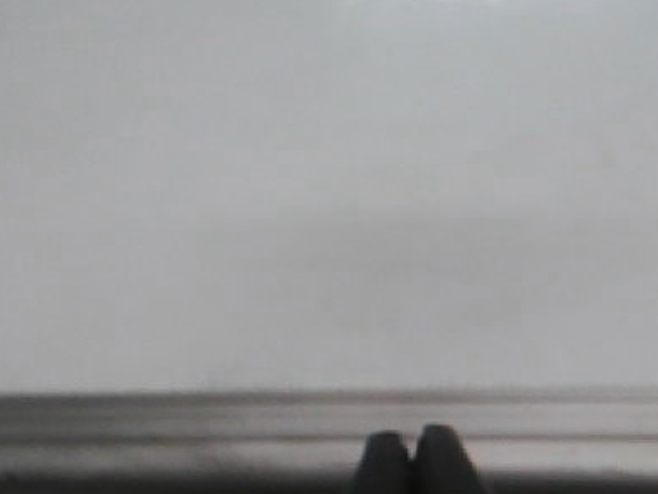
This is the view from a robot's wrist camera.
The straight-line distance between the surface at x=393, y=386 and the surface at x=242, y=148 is 68 mm.
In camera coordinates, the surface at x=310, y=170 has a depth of 199 mm.
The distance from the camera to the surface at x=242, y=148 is 204 mm.
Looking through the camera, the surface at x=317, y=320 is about 195 mm away.
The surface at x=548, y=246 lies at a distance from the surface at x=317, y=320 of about 57 mm.
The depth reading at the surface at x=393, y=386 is 189 mm.
